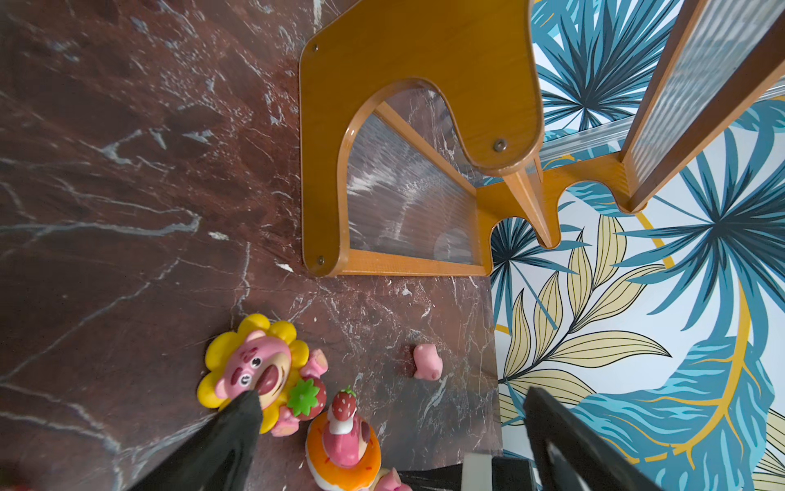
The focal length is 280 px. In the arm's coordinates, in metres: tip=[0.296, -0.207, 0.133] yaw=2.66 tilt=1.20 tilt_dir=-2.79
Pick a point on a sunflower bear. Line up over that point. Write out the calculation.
Sunflower bear: at (254, 369)
Where the gripper would land: (217, 377)
Error right in the image: about 0.012 m
Error up in the image: about 0.004 m
Image right, in the arm's axes = (cos(yaw), sin(yaw)) = (cos(2.66), sin(2.66)) = (-0.886, 0.463)
Image up, in the arm's axes = (-sin(yaw), cos(yaw)) = (-0.463, -0.886)
Move = error right * image right + error up * image up = 0.012 * (-0.886, 0.463) + 0.004 * (-0.463, -0.886) = (-0.012, 0.002) m
Goal = tip + move = (0.296, -0.207) + (-0.012, 0.002) = (0.284, -0.205) m
Distance to move = sqrt((-0.012)^2 + 0.002^2) = 0.012 m
Lined up before moving (within 0.02 m)? 0.012 < 0.02, so yes
